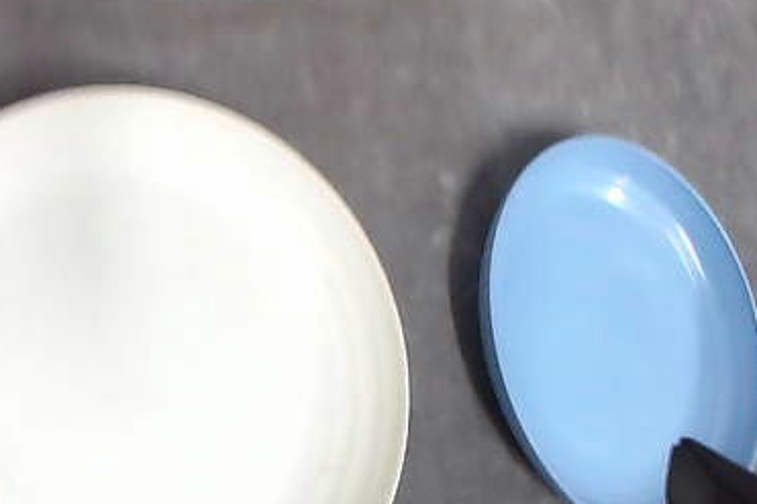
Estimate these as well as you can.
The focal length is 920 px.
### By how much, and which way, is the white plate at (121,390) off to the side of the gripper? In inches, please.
left by 2.9 in

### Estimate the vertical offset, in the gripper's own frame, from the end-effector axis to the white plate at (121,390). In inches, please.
down by 3.6 in

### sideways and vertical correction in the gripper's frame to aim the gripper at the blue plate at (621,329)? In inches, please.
right by 5.9 in, down by 5.3 in

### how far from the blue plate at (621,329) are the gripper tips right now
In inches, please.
~15.1 in

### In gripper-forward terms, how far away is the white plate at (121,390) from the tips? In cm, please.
~18.4 cm

